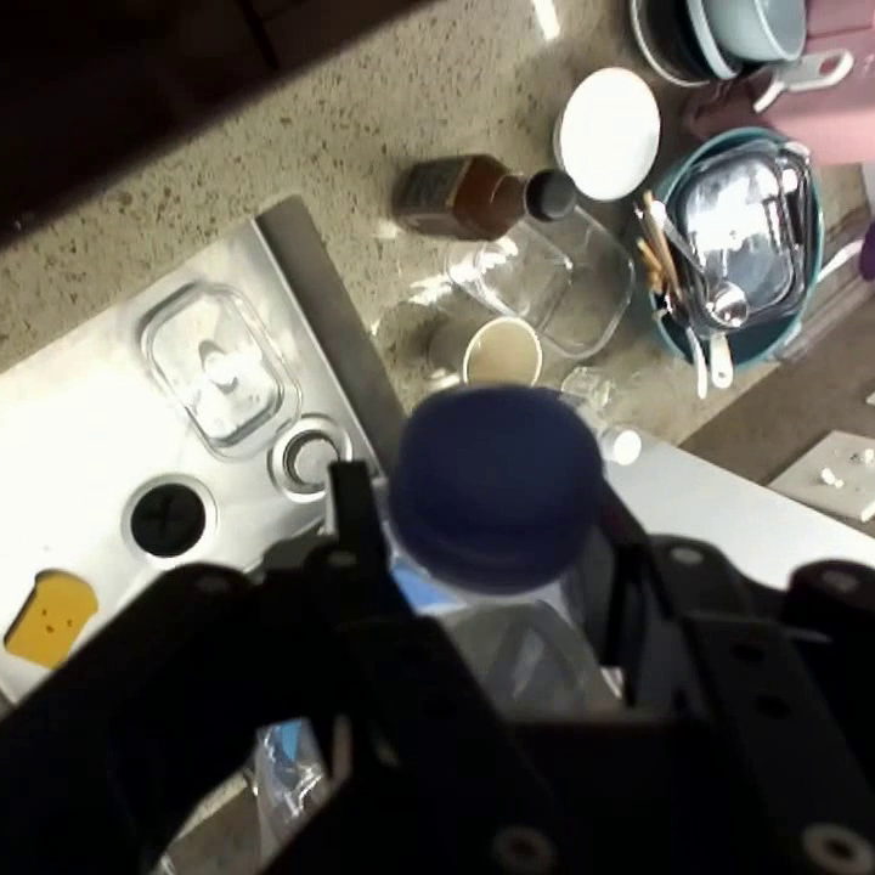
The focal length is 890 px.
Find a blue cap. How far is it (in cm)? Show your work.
Pixel: (498, 475)
Endpoints: (389, 490), (603, 490)
Apparent span = 603 - 389 = 214 px
Actual span: about 3.4 cm
Depth = focal length * actual span / apparent span = 890 * 3.4 / 214 = 14.1 cm
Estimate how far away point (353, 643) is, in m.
0.100
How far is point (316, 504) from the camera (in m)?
1.121
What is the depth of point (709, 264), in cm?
97.3
